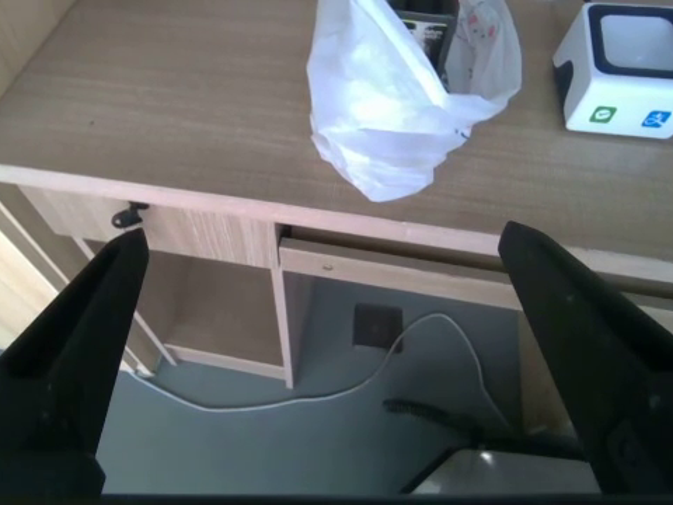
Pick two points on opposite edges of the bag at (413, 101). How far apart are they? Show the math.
Actual size ≈ 16.6 cm
Opposite edges: (311, 101), (508, 101)
Size in pixels = 508 - 311 = 197 px
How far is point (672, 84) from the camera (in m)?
0.402
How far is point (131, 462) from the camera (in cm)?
98.6
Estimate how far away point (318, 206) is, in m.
0.413
